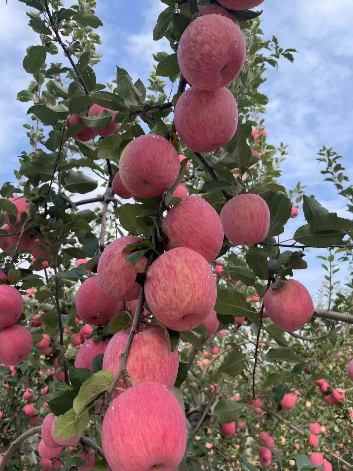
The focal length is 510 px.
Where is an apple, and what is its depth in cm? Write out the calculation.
Pixel: (180, 289)
Edge pixels: (176, 247), (184, 330)
Size in the image = √((184 - 176)² + (330 - 247)²) = 83 px
True size ≈ 9.0 cm
Distance from the camera = focal length · true size / size in the image = 510 · 9.0 / 83 = 55.3 cm
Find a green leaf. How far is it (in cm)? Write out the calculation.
Pixel: (92, 389)
Edge pixels: (74, 409), (109, 371)
Size in the image = √((109 - 74)² + (409 - 371)²) = 52 px
True size ≈ 5.2 cm
Distance from the camera = focal length · true size / size in the image = 510 · 5.2 / 52 = 51.0 cm
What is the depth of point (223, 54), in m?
0.650
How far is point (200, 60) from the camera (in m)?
0.635
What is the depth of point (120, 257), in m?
0.619
